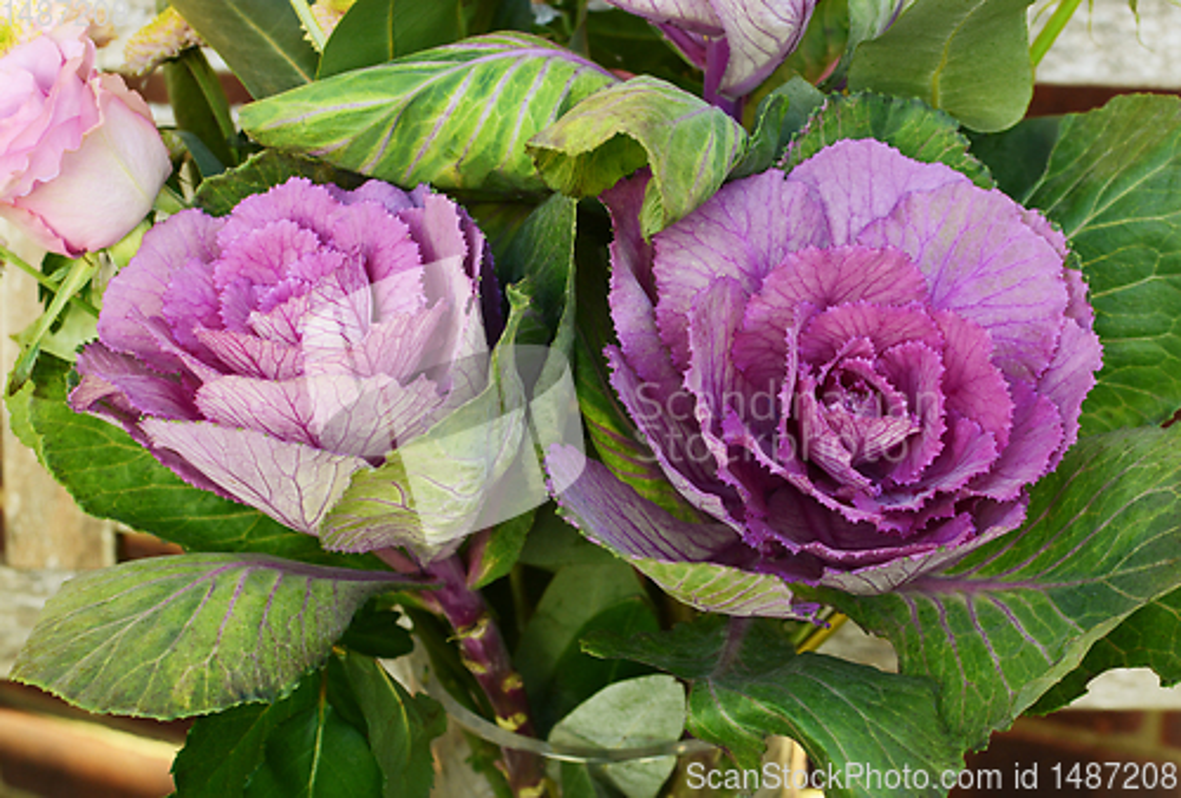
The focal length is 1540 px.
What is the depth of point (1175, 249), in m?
0.376
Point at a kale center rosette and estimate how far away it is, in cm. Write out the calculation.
Position in the image: (839, 371)
Edges: (551, 466), (1085, 286)
Apparent size = √((1085 − 551)² + (466 − 286)²) = 564 px
True size ≈ 12.6 cm
Depth = focal length × true size ÷ apparent size = 1540 × 12.6 ÷ 564 = 34.4 cm
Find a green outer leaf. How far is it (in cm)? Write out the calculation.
Position in the image: (435, 114)
Edges: (251, 133), (615, 81)
Apparent size = √((615 − 251)² + (133 − 81)²) = 368 px
True size ≈ 8.5 cm
Depth = focal length × true size ÷ apparent size = 1540 × 8.5 ÷ 368 = 35.6 cm
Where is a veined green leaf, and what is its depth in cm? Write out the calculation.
Position in the image: (192, 631)
Edges: (17, 659), (405, 584)
Apparent size = √((405 − 17)² + (659 − 584)²) = 395 px
True size ≈ 8.8 cm
Depth = focal length × true size ÷ apparent size = 1540 × 8.8 ÷ 395 = 34.3 cm
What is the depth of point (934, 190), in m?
0.346
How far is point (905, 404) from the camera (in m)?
0.341
